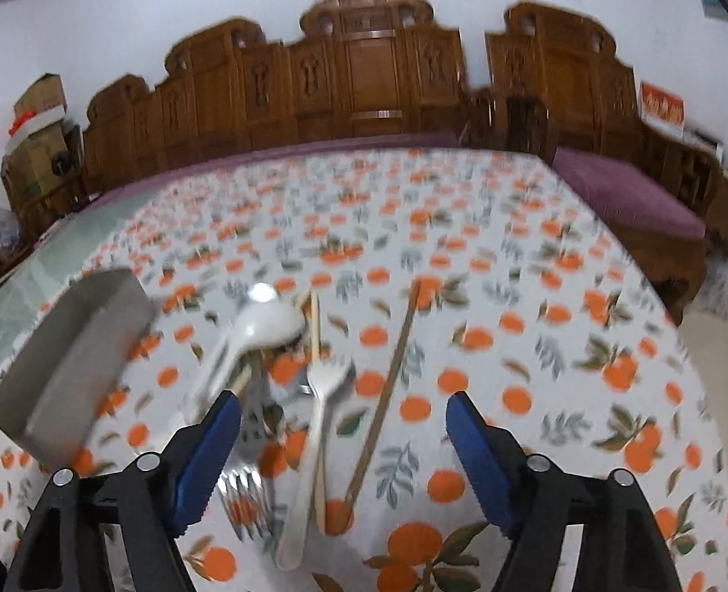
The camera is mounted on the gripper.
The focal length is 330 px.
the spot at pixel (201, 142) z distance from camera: 49.3 inches
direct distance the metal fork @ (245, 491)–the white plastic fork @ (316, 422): 2.4 inches
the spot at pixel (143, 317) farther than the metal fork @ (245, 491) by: 4.4 inches
